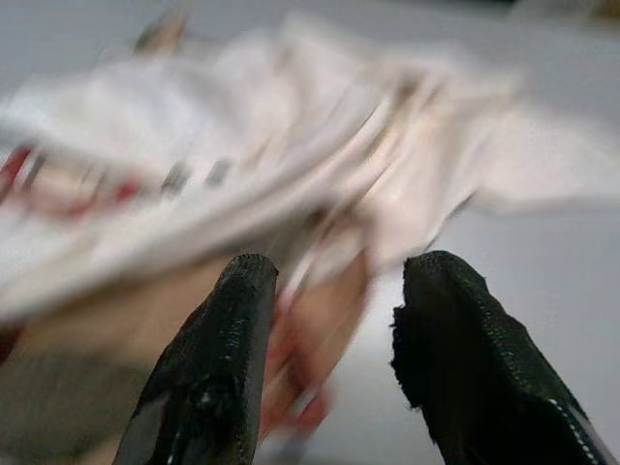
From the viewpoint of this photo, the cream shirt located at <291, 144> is 24.3 cm away.
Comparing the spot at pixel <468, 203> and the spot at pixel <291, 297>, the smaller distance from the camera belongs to the spot at pixel <291, 297>.
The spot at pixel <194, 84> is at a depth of 29.4 cm.
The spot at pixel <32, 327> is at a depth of 14.0 cm.
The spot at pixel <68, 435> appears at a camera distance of 12.6 cm.
